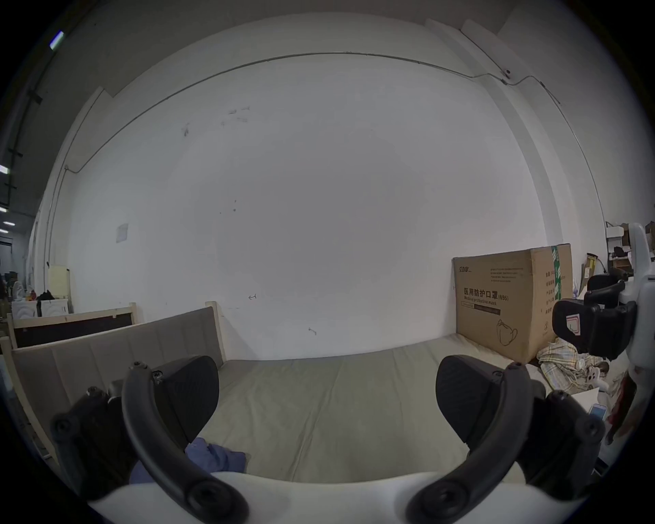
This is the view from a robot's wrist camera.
What's the depth of point 233,297 in this frame? Answer in cm. No need to be exact. Digits only. -> 106
What's the depth of point 482,352 in this frame? Answer in cm. No need to be exact. Digits only. -> 69
What's the depth of point 329,269 in this frame? Answer in cm. No need to be exact. Digits only. -> 106
What's the depth of point 293,121 in this frame? Answer in cm. No need to be exact. Digits only. -> 112
What's the depth of point 287,409 in this frame? Answer in cm. No need to be exact. Digits only. -> 56
What's the depth of point 353,213 in this frame? Answer in cm. No need to be exact. Digits only. -> 108
Would point 381,315 be more than 70 cm from the camera in this shot? -> yes
